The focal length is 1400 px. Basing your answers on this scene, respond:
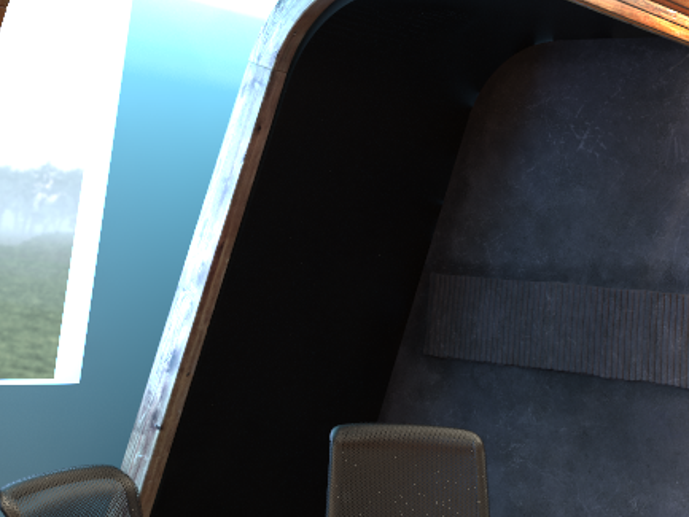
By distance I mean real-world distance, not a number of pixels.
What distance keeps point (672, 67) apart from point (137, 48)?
2.91 metres

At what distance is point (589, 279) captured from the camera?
753 centimetres

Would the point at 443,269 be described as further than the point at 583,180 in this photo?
Yes

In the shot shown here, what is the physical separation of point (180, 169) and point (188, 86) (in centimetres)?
46

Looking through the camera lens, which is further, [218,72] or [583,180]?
[218,72]

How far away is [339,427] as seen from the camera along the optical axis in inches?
200

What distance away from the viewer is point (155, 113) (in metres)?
7.87

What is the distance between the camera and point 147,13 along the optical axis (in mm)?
7758

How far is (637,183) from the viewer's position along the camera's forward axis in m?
7.37

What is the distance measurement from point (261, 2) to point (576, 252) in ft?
8.05

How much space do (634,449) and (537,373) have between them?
2.22 feet

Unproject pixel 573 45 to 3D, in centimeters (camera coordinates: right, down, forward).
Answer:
(126, -115, 766)

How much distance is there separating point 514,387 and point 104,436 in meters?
2.16

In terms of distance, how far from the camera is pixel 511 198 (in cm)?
788

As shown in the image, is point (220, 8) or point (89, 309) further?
point (220, 8)

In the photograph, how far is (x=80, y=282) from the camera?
7.73 metres

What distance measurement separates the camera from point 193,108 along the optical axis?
808 cm

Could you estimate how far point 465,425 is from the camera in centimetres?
800

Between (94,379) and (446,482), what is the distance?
3109 millimetres

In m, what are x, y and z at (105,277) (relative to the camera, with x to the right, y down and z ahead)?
(-1.25, 0.08, 7.73)

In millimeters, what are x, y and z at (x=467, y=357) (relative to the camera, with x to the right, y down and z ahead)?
(680, 530, 7985)
